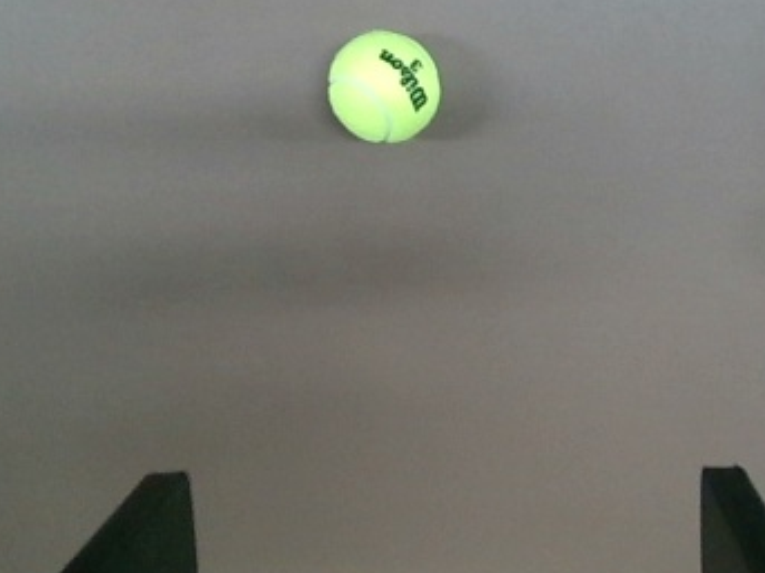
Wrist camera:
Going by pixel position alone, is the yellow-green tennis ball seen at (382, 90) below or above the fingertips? Above
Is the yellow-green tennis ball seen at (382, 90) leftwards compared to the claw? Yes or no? Yes
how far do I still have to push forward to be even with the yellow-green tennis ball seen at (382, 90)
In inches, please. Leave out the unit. 13.8
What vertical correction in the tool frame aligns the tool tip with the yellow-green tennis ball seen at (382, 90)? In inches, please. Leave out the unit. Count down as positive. -2.6
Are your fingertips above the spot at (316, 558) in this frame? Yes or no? Yes
